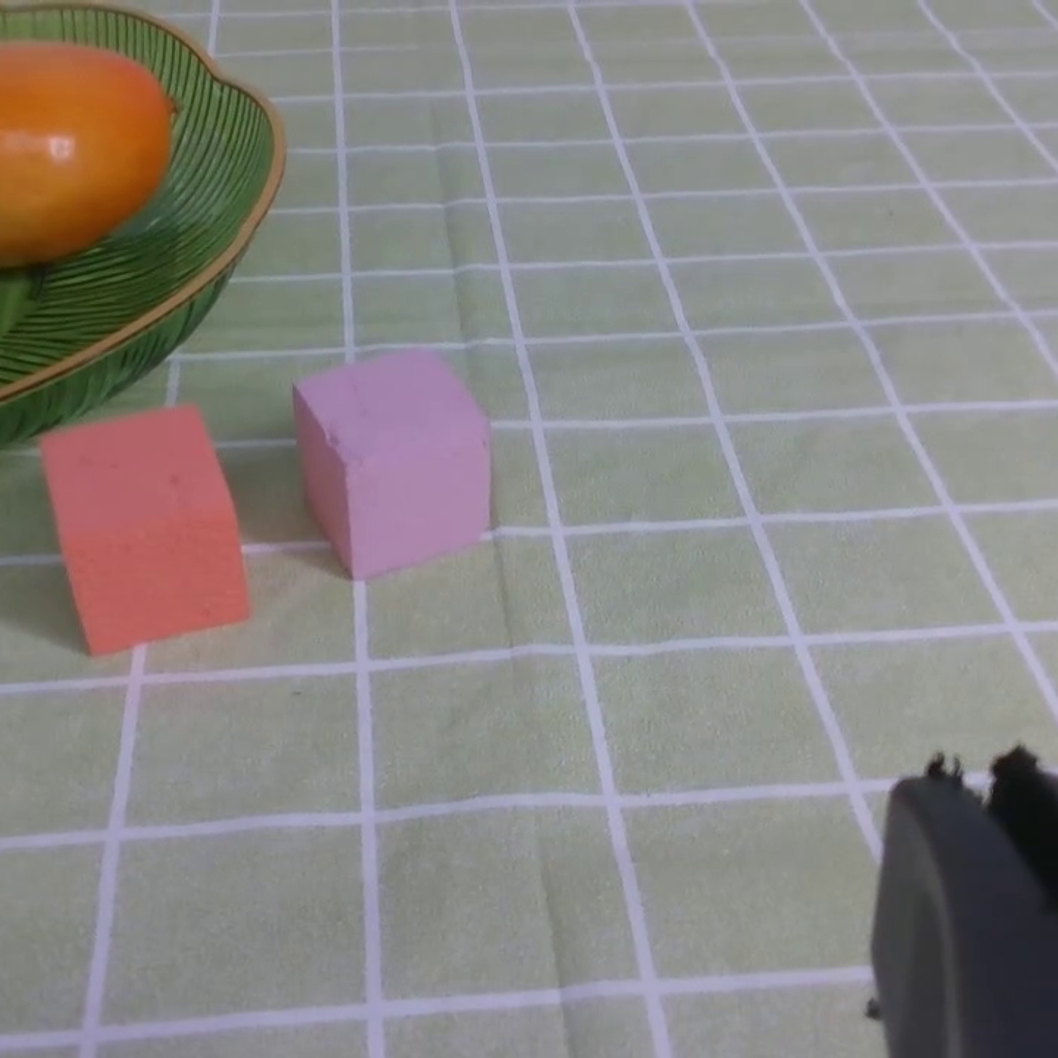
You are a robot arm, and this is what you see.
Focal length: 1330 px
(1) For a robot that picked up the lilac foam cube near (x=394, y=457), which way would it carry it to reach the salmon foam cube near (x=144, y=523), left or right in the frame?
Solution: Left.
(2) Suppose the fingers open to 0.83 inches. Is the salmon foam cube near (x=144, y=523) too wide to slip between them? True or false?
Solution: True.
